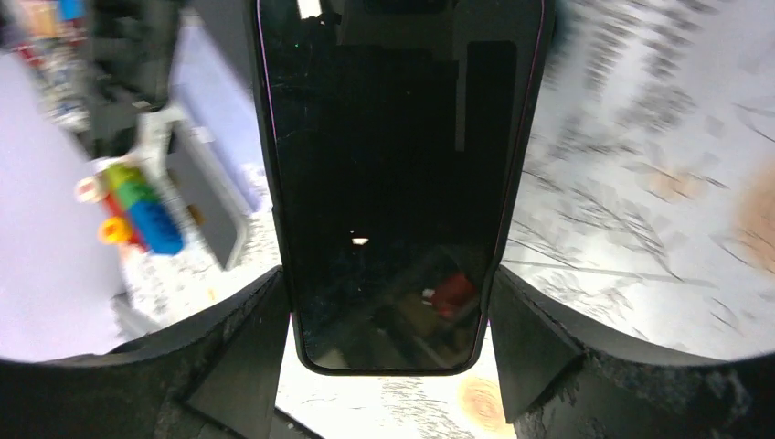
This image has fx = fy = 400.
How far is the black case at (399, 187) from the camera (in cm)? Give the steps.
Physical size ≈ 7.3 cm
Endpoints: (270, 187), (516, 187)
Size in the image = 516 - 270 = 246 px
Distance from the camera = focal length * physical size / size in the image = 400 * 7.3 / 246 = 11.9 cm
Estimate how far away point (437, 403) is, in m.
0.252
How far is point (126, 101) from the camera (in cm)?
36.6
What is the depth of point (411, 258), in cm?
12.8
